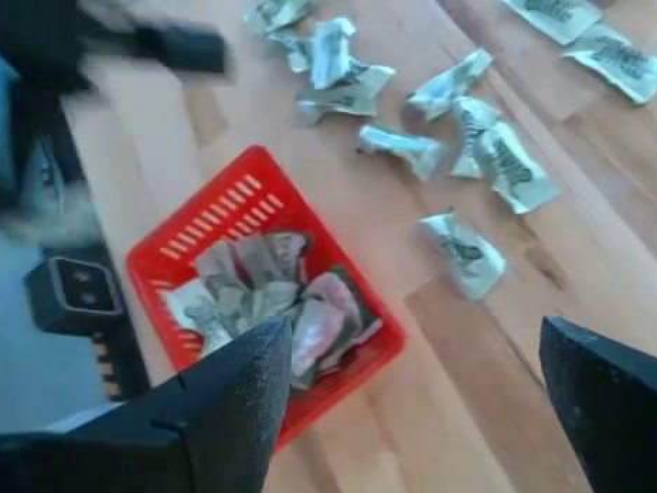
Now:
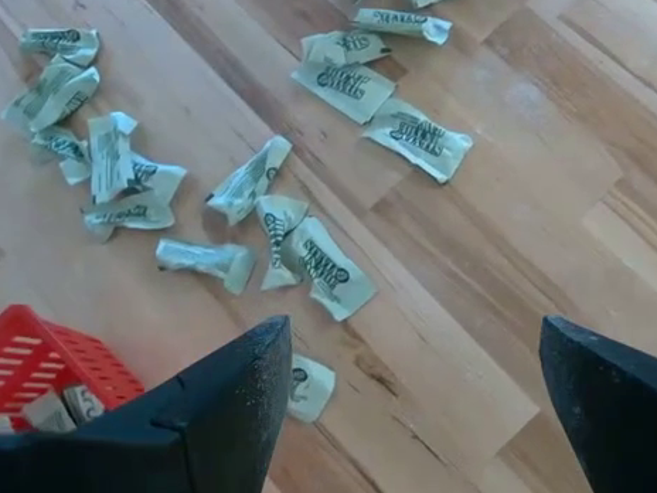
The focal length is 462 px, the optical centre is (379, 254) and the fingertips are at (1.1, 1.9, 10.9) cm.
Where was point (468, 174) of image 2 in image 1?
out of view
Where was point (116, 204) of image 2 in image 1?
[329, 93]
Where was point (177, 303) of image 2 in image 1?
[368, 182]
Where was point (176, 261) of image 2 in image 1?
[376, 142]
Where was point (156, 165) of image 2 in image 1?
[367, 64]
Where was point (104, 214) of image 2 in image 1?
[316, 101]
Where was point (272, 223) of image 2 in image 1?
[470, 118]
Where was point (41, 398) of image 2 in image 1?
[252, 236]
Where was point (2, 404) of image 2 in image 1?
[221, 234]
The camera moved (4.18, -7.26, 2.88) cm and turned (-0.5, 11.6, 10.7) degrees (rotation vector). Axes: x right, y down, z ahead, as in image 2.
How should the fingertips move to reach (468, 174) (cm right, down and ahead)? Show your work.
In image 1: out of view, so can't triangulate
Depth ≈ 26.9 cm
Right of the camera = (x - centre x) × depth / focal length = (468 - 379) × 26.9 / 462 = 5.2 cm
Down from the camera = (y - centre y) × depth / focal length = (174 - 254) × 26.9 / 462 = -4.7 cm
Offset = (right, down, depth) - fingertips = (5.2, -4.7, 26.9) - (1.1, 1.9, 10.9) = (4.1, -6.6, 16.0) cm
Between the fingers? no
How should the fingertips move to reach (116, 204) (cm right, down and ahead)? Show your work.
In image 1: (329, 93)
Lens distortion: small
Corrected for the turn = (329, 93) rotated by (0.5, -11.6, -10.7) degrees = (199, 102)
Shift in y = 102 - 204 = -102 px
Pixels from centre = 102 - 254 = -152 px
Depth = (focal length × move down - pixels from centre × move ahead) / shift = (462 × (-7.26) - (-152) × 2.88) / (-102) = (-3354.12 - (-437.76)) / (-102) = -2916.36 / (-102) = 28.6 cm
Right of the camera ≈ -16.5 cm
Down from the camera ≈ -3.1 cm
Offset = (right, down, depth) - fingertips = (-16.5, -3.1, 28.6) - (1.1, 1.9, 10.9) = (-17.6, -5.0, 17.7) cm
Between the fingers? no
